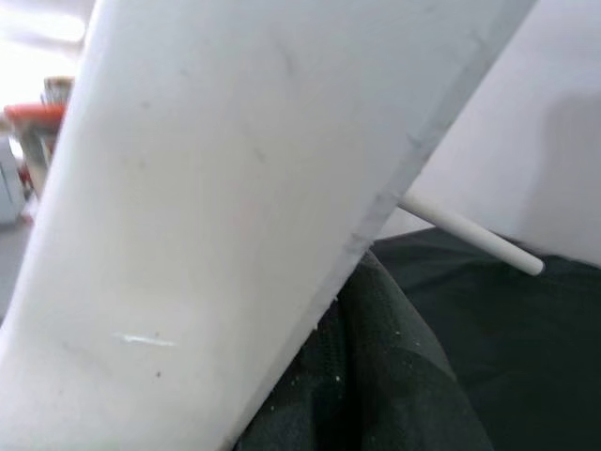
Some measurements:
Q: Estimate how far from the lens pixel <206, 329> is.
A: 2.4 inches
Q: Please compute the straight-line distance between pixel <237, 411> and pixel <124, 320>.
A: 0.9 inches
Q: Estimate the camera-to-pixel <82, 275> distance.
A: 2.4 inches
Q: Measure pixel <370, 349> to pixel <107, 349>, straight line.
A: 1.7 inches
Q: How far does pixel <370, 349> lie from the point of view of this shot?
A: 2.4 inches
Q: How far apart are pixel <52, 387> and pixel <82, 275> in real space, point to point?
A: 0.9 inches
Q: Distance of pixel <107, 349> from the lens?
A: 2.5 inches
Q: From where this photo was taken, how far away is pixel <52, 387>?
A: 2.7 inches
